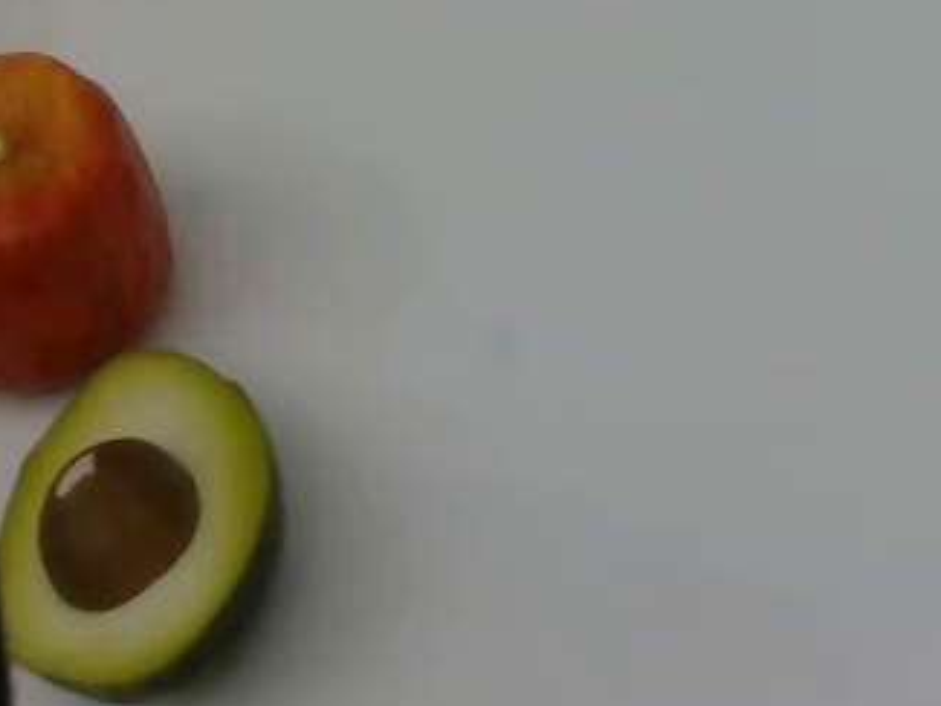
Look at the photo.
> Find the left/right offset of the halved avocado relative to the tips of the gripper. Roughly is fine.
left: 107 millimeters
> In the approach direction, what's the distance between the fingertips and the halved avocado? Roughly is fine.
212 millimeters
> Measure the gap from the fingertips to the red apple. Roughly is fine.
317 millimeters
